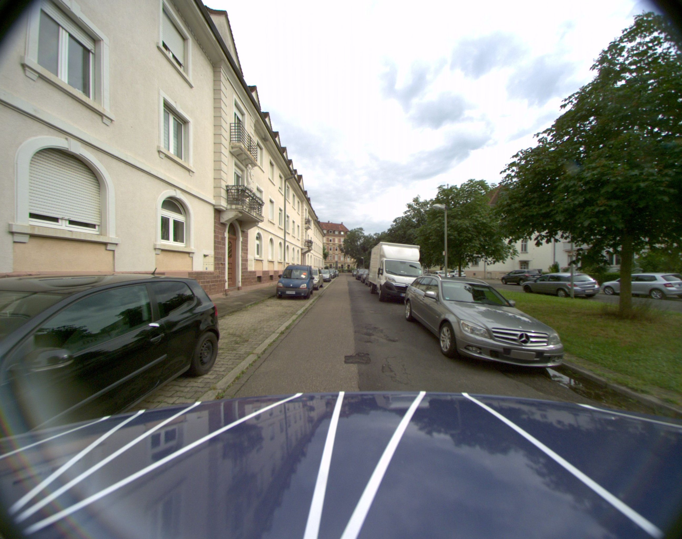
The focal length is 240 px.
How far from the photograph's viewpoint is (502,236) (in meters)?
7.30

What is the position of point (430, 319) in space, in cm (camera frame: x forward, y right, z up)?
(529, 195, -105)

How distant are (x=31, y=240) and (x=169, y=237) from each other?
3.76 metres

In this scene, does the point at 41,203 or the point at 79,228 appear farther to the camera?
the point at 79,228

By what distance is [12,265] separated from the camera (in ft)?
13.7

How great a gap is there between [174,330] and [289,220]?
2237 cm

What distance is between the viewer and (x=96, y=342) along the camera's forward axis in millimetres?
2355

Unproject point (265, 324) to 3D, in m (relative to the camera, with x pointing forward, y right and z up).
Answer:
(7.33, -2.36, -1.59)

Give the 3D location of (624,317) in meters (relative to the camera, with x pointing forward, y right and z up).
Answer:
(6.66, 7.85, -1.25)

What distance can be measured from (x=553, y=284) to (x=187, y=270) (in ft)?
63.5

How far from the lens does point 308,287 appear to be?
1230cm

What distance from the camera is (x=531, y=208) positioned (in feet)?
22.6

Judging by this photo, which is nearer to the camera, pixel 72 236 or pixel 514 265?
pixel 72 236

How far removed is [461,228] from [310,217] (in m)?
27.2

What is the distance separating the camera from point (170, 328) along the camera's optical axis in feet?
9.63

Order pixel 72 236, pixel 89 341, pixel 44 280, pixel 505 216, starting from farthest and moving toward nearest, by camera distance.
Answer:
pixel 505 216, pixel 72 236, pixel 44 280, pixel 89 341

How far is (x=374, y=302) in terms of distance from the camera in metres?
11.9

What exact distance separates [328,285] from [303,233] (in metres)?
10.0

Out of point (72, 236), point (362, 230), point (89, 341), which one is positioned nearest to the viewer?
point (89, 341)

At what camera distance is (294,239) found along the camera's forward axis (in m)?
26.4

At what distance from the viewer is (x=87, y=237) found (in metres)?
5.49

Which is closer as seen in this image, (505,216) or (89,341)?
(89,341)

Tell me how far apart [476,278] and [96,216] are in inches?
1735
